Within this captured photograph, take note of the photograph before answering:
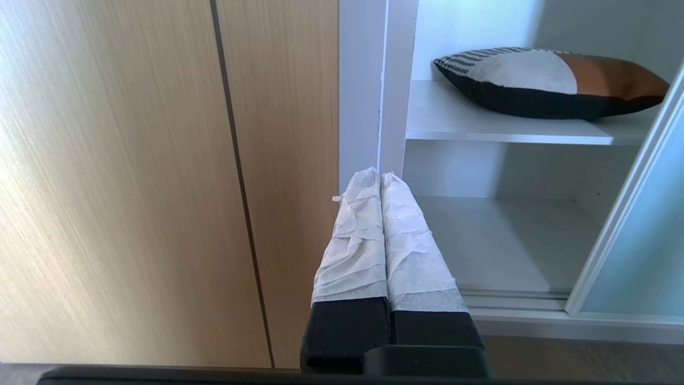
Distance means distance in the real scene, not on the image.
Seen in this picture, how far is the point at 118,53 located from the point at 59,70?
0.375 ft

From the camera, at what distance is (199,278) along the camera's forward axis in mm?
787

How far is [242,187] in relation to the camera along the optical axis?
67.2cm

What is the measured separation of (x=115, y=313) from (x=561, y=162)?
1.46m

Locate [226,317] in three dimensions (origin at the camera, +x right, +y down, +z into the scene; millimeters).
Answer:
(-283, 291, 836)

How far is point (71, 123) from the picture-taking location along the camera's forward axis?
628 millimetres

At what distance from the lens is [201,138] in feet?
2.07

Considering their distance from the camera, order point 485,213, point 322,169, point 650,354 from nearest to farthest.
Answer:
point 322,169
point 650,354
point 485,213

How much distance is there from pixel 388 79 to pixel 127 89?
468 millimetres

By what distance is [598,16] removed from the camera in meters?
1.02

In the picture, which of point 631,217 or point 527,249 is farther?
point 527,249

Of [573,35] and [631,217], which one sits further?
[573,35]

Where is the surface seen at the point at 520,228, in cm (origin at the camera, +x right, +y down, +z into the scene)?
(59.7, 10.4, 116.8)

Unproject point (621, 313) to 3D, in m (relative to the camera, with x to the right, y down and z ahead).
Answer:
(0.740, 0.307, 0.916)

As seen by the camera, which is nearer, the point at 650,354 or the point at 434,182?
the point at 650,354

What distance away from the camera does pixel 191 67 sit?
57.3cm

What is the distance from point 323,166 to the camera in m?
0.64

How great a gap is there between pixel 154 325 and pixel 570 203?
4.672ft

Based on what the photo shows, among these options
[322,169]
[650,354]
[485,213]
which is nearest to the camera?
[322,169]

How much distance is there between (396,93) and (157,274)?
2.172 feet

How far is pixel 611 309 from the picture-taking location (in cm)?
90.2

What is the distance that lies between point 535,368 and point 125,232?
1040 mm

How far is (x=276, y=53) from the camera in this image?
555 mm
